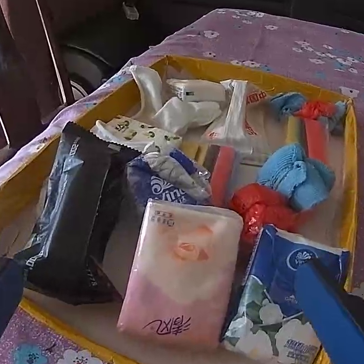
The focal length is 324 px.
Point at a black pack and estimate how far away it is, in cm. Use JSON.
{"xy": [71, 217], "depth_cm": 18.4}
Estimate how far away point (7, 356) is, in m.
0.154
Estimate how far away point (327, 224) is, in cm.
22.5
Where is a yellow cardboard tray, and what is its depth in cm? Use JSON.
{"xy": [350, 175], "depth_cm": 22.7}
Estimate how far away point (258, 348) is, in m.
0.140
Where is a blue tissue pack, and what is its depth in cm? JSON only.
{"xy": [276, 301], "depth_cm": 15.0}
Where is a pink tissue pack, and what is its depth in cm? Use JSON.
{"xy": [179, 275], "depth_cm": 16.2}
